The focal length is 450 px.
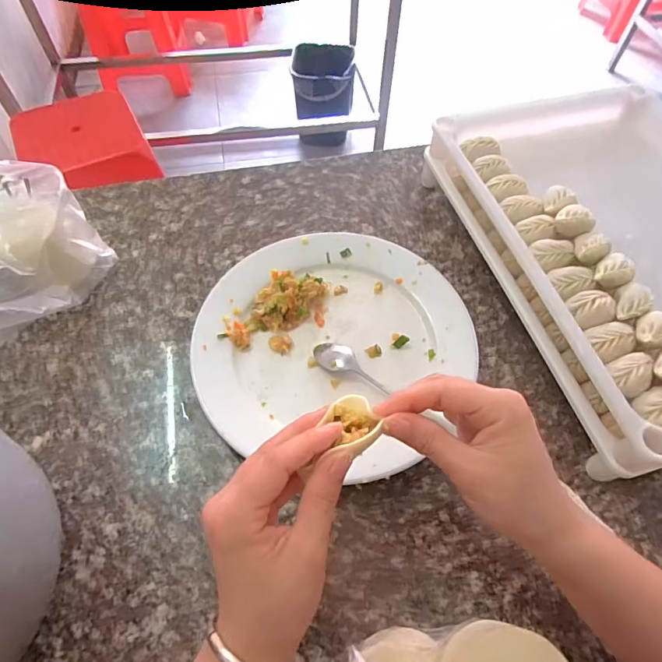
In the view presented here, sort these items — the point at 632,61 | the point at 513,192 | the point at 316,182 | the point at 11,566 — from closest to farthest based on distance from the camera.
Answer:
the point at 11,566, the point at 513,192, the point at 316,182, the point at 632,61

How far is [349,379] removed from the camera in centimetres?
39.5

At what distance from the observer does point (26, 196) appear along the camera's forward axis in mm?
415

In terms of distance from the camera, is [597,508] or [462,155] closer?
[597,508]

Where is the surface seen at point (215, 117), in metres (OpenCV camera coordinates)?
(-0.452, -0.836, 1.771)

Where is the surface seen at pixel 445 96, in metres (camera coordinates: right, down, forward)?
(0.649, -1.326, 2.557)

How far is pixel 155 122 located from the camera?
173.1cm

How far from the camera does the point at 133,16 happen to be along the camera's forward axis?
75.59 inches

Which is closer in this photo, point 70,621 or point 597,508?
point 70,621

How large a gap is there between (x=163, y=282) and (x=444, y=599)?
377 millimetres

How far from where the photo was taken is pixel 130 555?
33.6 centimetres

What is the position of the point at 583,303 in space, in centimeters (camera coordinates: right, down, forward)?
(19.9, -2.2, 35.7)

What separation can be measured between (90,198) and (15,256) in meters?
0.18

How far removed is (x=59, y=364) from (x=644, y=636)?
0.47 metres

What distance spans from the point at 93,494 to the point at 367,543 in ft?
0.71

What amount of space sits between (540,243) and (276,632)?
0.35 meters

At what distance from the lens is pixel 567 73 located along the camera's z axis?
2172 mm

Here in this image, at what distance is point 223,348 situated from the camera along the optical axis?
16.00 inches

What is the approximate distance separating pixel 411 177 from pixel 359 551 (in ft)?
1.38

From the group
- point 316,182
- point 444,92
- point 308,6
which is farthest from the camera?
point 444,92

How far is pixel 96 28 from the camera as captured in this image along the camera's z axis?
181.3cm

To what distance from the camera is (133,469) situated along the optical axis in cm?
36.9

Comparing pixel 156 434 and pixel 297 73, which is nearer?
pixel 156 434
